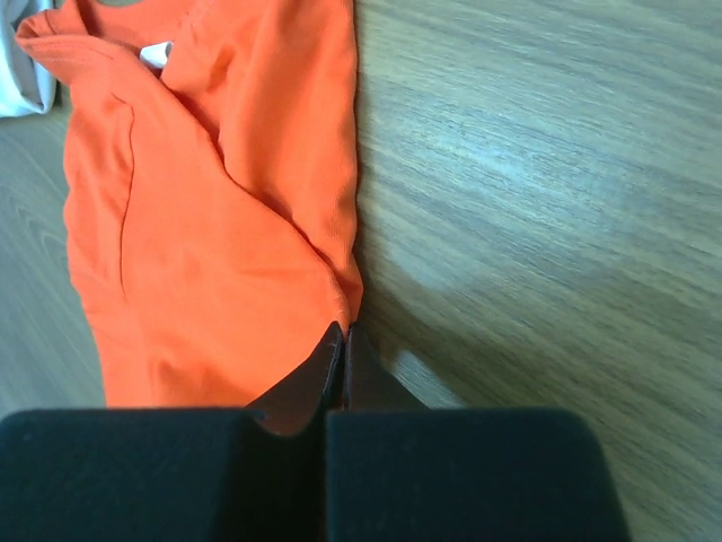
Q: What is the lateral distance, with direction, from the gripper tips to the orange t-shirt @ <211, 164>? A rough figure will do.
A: 6cm to the left
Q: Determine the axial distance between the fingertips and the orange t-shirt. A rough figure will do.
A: around 7cm
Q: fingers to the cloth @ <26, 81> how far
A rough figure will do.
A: around 29cm
